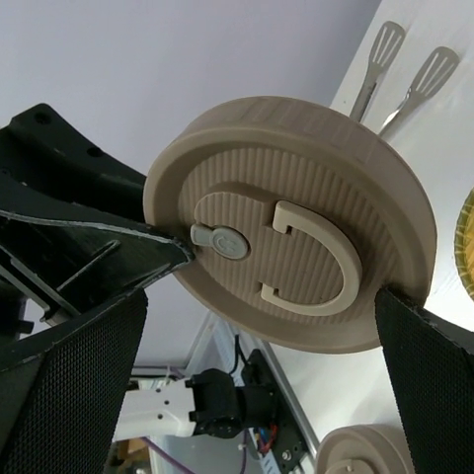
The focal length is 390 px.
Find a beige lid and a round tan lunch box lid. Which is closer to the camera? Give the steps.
Beige lid: pixel (357, 449), depth ≈ 40.0 cm
Round tan lunch box lid: pixel (302, 212), depth ≈ 13.0 cm
Comparison: 13.0 < 40.0
Closer: round tan lunch box lid
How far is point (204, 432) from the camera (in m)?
0.54
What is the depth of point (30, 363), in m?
0.08
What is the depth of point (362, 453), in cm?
39.5
